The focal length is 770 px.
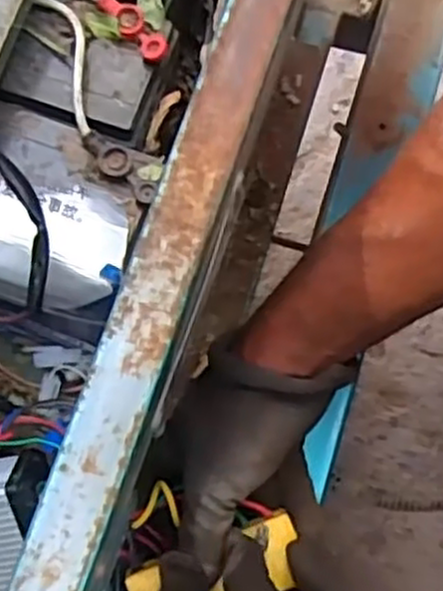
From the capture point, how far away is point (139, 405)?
8.25 inches

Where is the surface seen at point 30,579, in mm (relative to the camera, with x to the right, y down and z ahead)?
(-50, 74, 197)

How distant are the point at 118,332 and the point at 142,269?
19 millimetres

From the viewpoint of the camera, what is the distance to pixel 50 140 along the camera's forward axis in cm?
38.4

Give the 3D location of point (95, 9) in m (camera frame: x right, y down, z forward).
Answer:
(-0.067, -0.150, 0.398)

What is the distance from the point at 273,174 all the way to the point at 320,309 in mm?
256

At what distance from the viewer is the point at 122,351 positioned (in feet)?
0.70

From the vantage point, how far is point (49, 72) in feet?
1.28

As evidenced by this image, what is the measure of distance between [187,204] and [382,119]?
0.33 m

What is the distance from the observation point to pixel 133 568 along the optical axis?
1.347 feet

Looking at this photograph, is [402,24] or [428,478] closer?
[402,24]

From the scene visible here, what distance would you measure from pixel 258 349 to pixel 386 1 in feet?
1.02

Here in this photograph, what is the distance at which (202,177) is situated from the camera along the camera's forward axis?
226 mm

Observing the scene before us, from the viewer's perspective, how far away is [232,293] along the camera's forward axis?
554 millimetres

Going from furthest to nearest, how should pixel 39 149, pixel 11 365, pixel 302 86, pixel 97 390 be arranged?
pixel 302 86 > pixel 11 365 > pixel 39 149 > pixel 97 390

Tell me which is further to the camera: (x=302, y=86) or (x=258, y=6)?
(x=302, y=86)

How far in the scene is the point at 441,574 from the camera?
2.558 ft

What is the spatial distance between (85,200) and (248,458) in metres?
0.14

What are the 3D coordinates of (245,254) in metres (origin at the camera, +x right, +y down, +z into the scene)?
(0.016, -0.029, 0.557)

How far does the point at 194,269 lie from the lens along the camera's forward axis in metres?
0.22

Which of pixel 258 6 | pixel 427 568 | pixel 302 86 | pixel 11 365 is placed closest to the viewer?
pixel 258 6

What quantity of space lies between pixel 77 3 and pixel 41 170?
0.09 m

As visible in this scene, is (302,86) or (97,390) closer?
(97,390)
